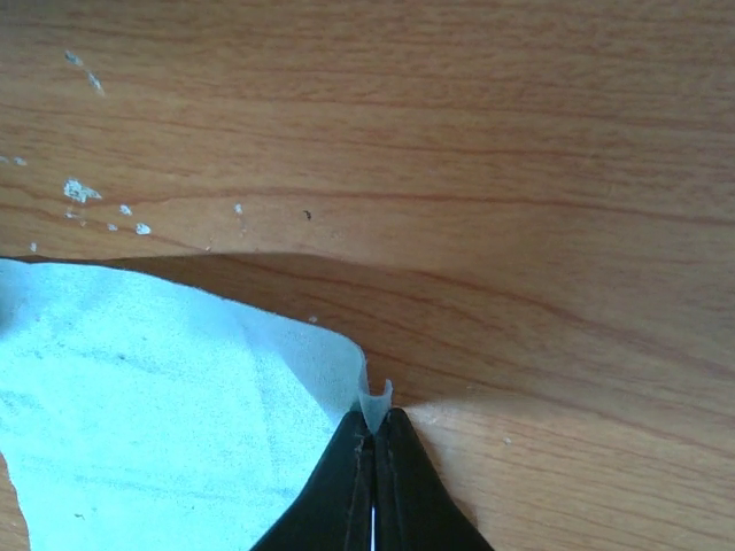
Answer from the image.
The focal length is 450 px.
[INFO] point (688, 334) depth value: 0.09 meters
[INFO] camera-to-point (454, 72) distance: 0.08 meters
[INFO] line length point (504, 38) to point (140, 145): 0.07 meters
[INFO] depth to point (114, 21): 0.09 meters
